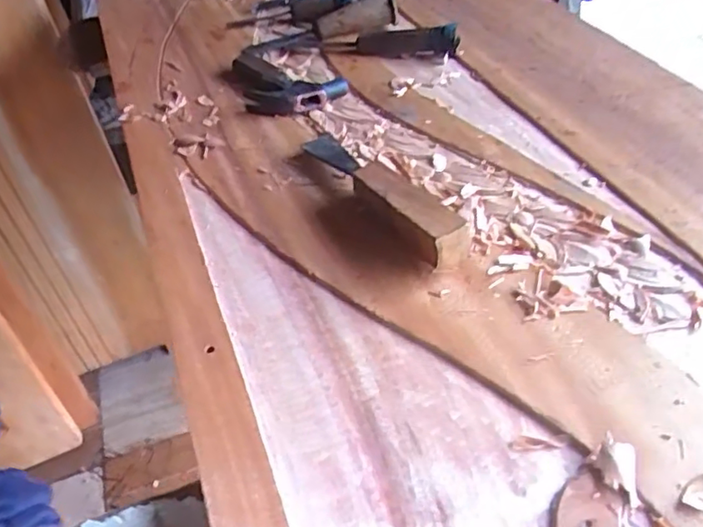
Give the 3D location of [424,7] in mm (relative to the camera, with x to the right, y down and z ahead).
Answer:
(104, -364, 842)

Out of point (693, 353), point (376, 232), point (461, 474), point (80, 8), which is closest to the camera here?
point (461, 474)

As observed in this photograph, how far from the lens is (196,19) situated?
0.871 metres

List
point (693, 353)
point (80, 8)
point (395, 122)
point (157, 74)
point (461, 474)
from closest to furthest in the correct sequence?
1. point (461, 474)
2. point (693, 353)
3. point (395, 122)
4. point (157, 74)
5. point (80, 8)

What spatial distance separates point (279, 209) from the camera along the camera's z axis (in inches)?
21.78

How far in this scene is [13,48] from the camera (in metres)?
1.064

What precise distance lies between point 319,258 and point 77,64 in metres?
0.607

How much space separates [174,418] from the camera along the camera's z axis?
1.483 metres

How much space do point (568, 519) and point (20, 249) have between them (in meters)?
1.247

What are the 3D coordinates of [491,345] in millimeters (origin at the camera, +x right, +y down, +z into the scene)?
(101, 59, 425)

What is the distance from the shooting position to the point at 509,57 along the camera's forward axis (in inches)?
28.59

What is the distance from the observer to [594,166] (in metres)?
0.556

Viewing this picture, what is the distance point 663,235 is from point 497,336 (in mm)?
180

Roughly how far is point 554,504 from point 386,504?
99mm

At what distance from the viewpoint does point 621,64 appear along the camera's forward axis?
65.8cm

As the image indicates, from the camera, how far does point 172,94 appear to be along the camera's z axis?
0.707 m

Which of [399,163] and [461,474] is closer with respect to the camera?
[461,474]

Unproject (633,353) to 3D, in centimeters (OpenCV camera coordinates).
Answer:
(19.7, 6.3, 41.1)

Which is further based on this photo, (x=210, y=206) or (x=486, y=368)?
(x=210, y=206)

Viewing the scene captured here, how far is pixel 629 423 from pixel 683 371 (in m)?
0.063

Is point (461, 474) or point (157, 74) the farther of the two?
point (157, 74)

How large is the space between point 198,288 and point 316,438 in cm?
17.5

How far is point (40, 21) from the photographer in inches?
41.31
